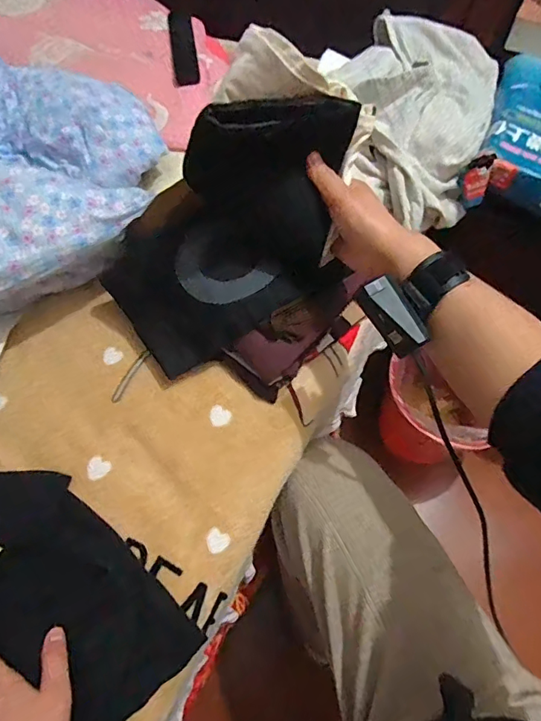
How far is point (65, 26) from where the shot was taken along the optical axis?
74.4cm

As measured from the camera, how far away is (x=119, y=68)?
0.70m

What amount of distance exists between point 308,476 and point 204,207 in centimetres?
31.9

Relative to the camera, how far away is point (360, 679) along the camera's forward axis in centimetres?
49.0

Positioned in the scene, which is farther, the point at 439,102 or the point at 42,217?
the point at 439,102

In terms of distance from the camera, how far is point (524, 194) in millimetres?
599

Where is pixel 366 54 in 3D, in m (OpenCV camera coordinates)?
(0.131, -0.421, 0.653)

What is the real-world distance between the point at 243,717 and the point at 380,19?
1104 millimetres

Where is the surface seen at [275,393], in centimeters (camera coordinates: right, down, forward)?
(0.5, 3.8, 54.4)

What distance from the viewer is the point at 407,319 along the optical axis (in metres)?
0.40

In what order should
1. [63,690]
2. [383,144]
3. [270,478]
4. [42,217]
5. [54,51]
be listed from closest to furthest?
[63,690] → [42,217] → [270,478] → [383,144] → [54,51]

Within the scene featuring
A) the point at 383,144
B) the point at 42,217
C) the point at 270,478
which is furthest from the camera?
the point at 383,144

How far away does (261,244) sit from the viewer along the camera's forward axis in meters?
0.51

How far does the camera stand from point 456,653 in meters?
0.46

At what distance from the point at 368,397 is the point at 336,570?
54.8cm

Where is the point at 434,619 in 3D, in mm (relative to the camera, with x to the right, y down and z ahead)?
(162, 256, 471)

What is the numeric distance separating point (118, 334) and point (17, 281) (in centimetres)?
12.3

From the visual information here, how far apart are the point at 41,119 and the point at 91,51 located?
188 mm

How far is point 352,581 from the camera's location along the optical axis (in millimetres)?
500

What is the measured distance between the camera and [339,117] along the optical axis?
43.0 cm

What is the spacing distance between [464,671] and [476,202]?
540 millimetres

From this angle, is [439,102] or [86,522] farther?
[439,102]

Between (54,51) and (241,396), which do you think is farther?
(54,51)
